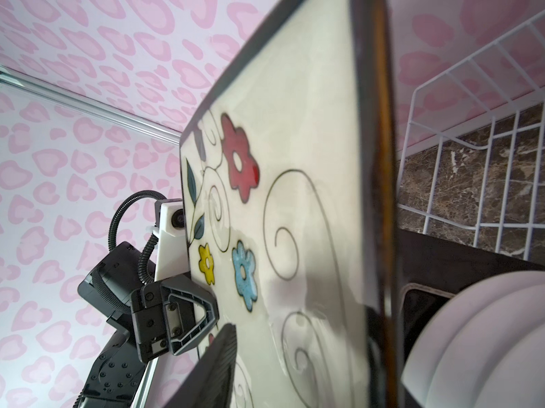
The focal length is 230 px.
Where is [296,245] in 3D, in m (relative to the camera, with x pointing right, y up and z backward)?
(0.009, -0.014, -0.079)

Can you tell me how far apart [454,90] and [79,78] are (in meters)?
0.81

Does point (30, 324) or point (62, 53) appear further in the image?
point (30, 324)

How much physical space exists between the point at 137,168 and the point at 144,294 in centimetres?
61.3

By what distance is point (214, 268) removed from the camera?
182 mm

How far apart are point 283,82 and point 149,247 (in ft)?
0.89

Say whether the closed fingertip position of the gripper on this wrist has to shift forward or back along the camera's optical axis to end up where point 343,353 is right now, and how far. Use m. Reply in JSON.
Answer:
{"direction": "back", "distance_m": 0.031}

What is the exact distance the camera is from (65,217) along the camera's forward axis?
2.219ft

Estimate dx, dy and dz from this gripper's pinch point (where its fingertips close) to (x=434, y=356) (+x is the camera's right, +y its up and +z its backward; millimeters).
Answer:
(99, -42, -46)

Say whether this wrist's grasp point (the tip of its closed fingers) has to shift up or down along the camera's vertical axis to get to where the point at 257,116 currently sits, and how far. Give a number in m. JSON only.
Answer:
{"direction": "up", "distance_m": 0.081}

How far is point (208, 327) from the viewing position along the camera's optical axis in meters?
0.20

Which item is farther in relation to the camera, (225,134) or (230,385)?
(225,134)

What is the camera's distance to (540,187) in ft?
0.79

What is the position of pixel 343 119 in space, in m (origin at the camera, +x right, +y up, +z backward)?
(0.016, 0.017, -0.049)

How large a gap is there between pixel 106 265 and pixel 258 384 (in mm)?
236

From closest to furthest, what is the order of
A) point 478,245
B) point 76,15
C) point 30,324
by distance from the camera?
point 478,245 → point 76,15 → point 30,324

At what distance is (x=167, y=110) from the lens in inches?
25.07

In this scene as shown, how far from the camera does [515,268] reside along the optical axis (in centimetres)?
16.0

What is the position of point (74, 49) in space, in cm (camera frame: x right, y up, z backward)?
(-41.3, 30.2, -51.1)

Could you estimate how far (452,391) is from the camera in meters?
0.13

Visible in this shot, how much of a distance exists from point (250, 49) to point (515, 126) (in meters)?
0.39

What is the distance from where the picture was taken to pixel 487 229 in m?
0.28

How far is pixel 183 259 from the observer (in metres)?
0.26

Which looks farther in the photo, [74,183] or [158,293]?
[74,183]

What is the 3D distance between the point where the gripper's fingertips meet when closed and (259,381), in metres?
0.06

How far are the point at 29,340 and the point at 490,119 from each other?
109.1cm

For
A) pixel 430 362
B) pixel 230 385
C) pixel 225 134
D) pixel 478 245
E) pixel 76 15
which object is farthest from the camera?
pixel 76 15
